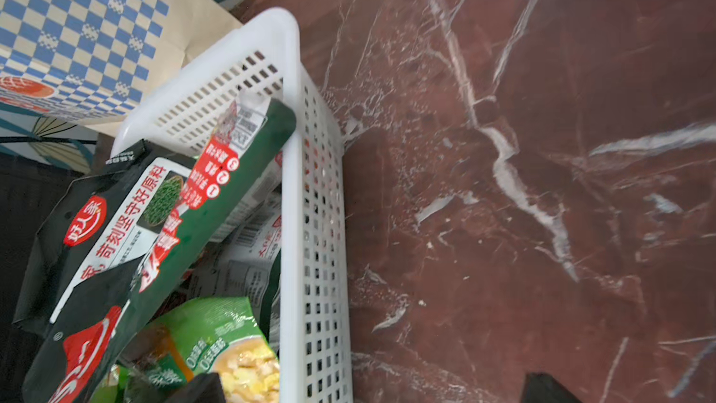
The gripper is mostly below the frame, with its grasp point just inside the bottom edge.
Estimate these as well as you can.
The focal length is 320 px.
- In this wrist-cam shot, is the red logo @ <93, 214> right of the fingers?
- no
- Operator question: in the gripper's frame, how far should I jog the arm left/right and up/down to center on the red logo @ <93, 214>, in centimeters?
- Left 25.9 cm, down 5.1 cm.
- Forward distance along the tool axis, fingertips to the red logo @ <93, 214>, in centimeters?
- 19.9 cm.
